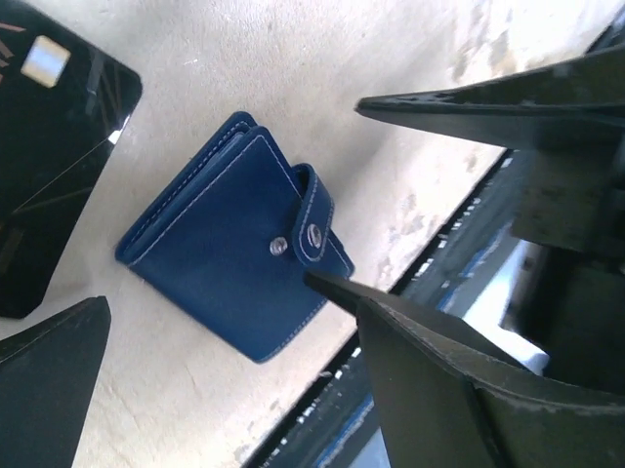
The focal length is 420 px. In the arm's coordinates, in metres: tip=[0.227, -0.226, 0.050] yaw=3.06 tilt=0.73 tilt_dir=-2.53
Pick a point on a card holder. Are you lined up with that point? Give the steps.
Card holder: at (222, 244)
Spot straight below the gripper: (191, 273)
Error right in the picture ≈ 0.014 m
Error up in the picture ≈ 0.010 m
Picture right, in the arm's axes = (cos(yaw), sin(yaw)) = (cos(3.06), sin(3.06)) = (-0.997, 0.082)
Picture up, in the arm's axes = (-sin(yaw), cos(yaw)) = (-0.082, -0.997)
Move = error right * picture right + error up * picture up = 0.014 * (-0.997, 0.082) + 0.010 * (-0.082, -0.997) = (-0.015, -0.009) m
Target = tip + move = (0.227, -0.226) + (-0.015, -0.009) = (0.212, -0.235) m
Length of the move = sqrt((-0.015)^2 + (-0.009)^2) = 0.017 m
Lined up (within 0.02 m)? 0.017 < 0.02, so yes
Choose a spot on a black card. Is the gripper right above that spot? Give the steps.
Black card: at (13, 99)
Spot straight below the gripper: (191, 273)
Error right in the picture ≈ -0.053 m
Error up in the picture ≈ 0.070 m
Picture right, in the arm's axes = (cos(yaw), sin(yaw)) = (cos(3.06), sin(3.06)) = (-0.997, 0.082)
Picture up, in the arm's axes = (-sin(yaw), cos(yaw)) = (-0.082, -0.997)
Move = error right * picture right + error up * picture up = -0.053 * (-0.997, 0.082) + 0.070 * (-0.082, -0.997) = (0.047, -0.074) m
Target = tip + move = (0.227, -0.226) + (0.047, -0.074) = (0.274, -0.300) m
Length of the move = sqrt(0.047^2 + (-0.074)^2) = 0.088 m
Lined up (within 0.02 m)? 0.088 >= 0.02, so no
